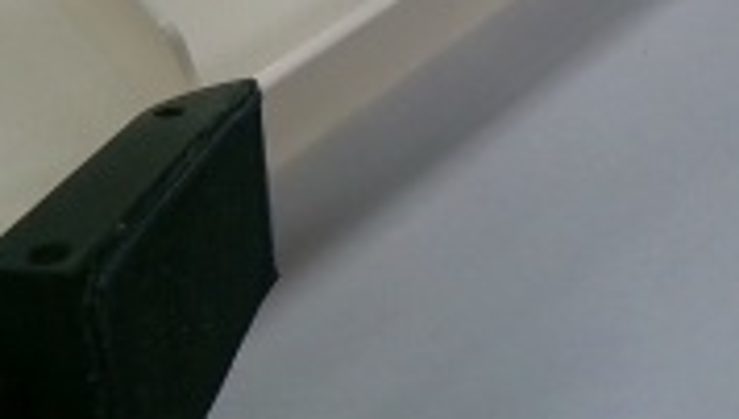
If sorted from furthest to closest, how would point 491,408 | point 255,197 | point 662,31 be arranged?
1. point 662,31
2. point 491,408
3. point 255,197

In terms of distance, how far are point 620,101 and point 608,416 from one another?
0.236ft

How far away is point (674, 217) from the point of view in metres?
0.193

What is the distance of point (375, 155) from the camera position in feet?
0.651

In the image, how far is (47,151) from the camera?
19.7 centimetres

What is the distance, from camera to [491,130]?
20.0cm

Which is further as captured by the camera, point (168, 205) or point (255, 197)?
point (255, 197)

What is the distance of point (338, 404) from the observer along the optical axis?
17.9cm

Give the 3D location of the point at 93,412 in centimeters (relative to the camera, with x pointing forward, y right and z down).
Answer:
(7.3, -2.0, 1.5)

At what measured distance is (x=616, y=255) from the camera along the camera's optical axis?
189mm

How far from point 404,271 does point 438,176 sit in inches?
0.89

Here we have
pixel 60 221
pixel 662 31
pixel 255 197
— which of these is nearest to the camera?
pixel 60 221

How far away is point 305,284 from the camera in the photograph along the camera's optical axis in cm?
18.8

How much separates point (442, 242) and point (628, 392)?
4.9 cm

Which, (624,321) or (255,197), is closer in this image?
(255,197)

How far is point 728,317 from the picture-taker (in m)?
0.184

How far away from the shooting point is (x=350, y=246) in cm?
19.1

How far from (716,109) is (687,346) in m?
0.058

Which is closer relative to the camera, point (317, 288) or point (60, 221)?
point (60, 221)

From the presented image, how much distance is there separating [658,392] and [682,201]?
0.141 feet

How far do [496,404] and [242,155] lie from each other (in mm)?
101

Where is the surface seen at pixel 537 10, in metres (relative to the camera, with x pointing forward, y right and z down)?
(0.212, 0.041, -0.048)

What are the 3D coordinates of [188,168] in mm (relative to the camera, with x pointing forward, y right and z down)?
(84, -16, -4)
